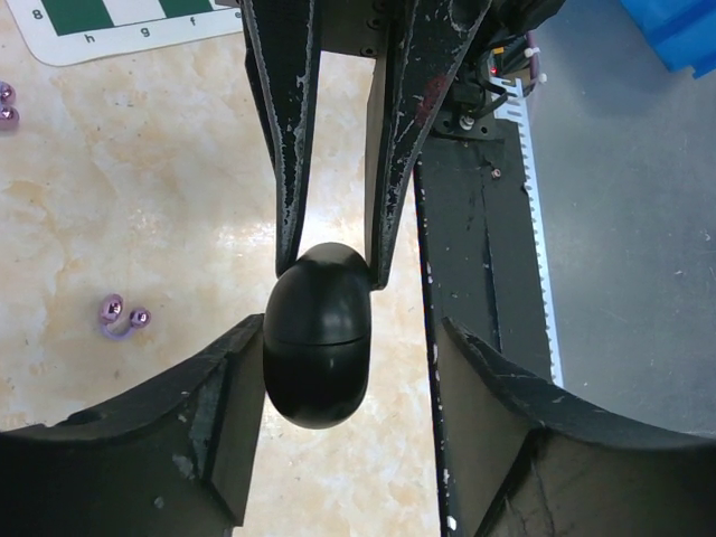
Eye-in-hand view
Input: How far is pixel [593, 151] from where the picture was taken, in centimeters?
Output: It's about 50.6 cm away.
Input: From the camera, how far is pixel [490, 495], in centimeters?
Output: The depth is 9.0 cm.
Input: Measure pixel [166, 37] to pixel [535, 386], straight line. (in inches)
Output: Around 14.1 in.
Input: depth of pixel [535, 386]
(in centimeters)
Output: Its depth is about 10.1 cm.
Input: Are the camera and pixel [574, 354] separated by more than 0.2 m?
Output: yes
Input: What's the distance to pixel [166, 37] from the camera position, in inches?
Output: Approximately 13.6 in.
